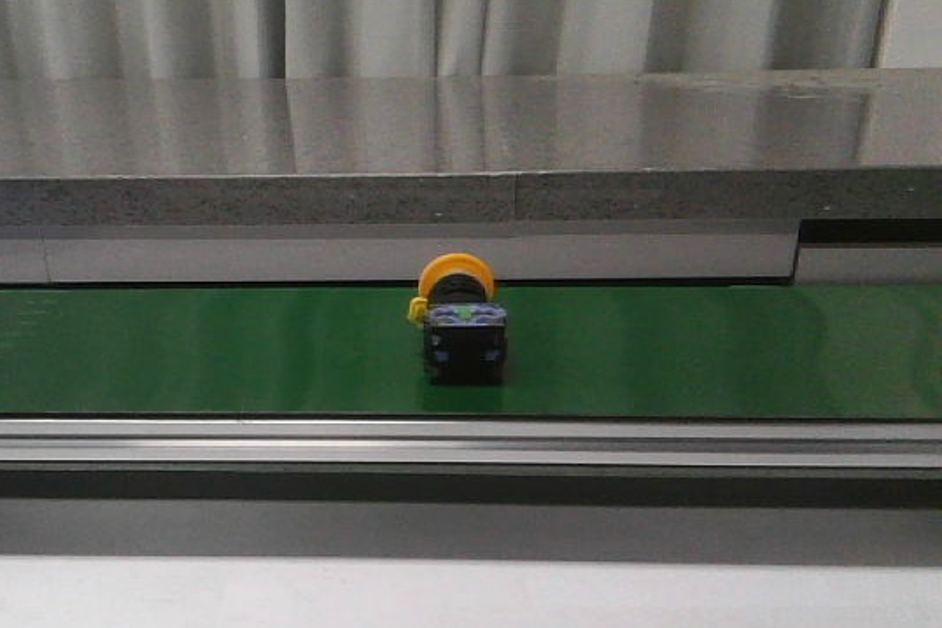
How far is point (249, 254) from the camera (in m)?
0.692
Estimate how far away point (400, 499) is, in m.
0.419
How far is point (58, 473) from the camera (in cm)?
44.6
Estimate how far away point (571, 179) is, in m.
0.639
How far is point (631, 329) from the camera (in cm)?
42.9
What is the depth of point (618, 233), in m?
0.672
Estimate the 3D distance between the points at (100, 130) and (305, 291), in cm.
94.6
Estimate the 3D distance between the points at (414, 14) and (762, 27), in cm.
48.2
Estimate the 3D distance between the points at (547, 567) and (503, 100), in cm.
98.5
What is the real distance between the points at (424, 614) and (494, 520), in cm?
7.2
